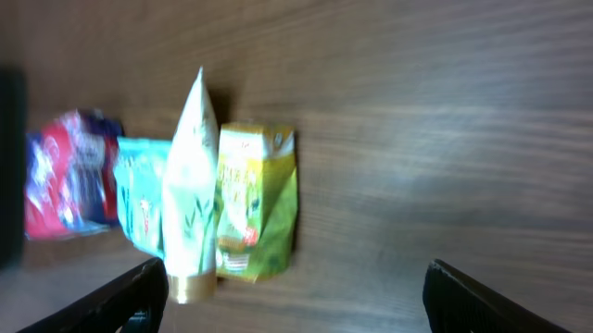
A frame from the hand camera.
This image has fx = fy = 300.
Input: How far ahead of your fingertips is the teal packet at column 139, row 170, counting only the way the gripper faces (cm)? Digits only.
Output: 22
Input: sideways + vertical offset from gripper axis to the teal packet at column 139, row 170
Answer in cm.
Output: 17 to the left, then 7 down
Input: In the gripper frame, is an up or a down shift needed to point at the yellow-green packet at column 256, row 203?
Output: down
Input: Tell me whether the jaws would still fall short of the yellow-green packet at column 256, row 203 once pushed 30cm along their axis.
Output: No
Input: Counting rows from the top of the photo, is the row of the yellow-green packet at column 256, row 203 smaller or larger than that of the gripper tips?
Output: Smaller
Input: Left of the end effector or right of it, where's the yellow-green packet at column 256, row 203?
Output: left
